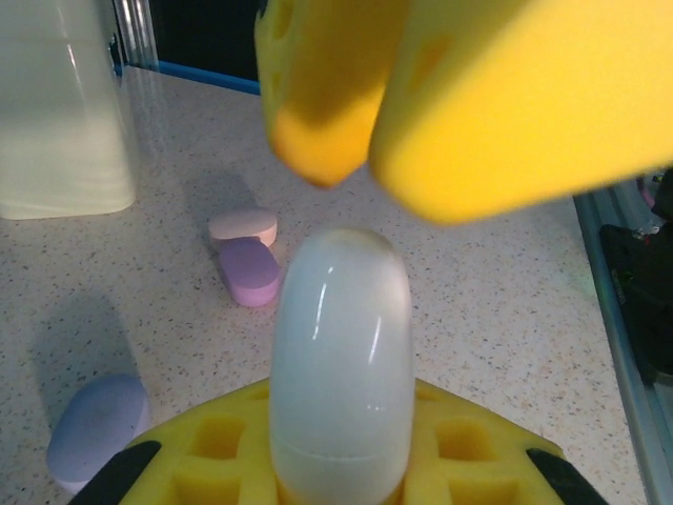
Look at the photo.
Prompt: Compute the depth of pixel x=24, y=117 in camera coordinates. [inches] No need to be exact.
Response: 12 inches

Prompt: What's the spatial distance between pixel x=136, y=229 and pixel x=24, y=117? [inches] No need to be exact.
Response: 5 inches

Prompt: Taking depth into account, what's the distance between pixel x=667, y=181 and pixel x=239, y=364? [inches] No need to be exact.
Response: 14 inches

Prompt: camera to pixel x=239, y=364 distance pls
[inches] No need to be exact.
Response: 11 inches

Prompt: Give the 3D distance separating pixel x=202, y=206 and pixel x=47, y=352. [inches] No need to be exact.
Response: 7 inches

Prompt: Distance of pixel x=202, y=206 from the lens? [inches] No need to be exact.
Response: 16 inches

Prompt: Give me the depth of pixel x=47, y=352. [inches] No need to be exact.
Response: 10 inches

